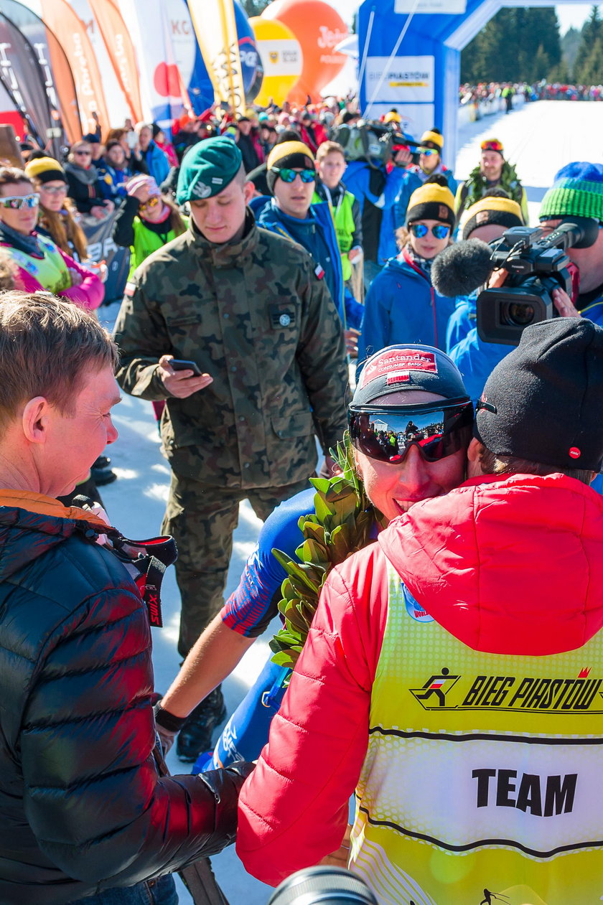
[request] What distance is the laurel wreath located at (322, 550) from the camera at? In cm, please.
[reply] approximately 212.6 cm
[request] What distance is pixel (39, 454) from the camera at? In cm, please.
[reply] approximately 185.7 cm
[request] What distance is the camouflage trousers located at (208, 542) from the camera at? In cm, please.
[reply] approximately 319.8 cm
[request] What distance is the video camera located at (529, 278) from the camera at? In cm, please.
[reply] approximately 262.5 cm
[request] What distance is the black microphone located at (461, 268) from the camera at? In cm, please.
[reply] approximately 283.2 cm
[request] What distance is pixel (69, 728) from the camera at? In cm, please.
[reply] approximately 175.1 cm
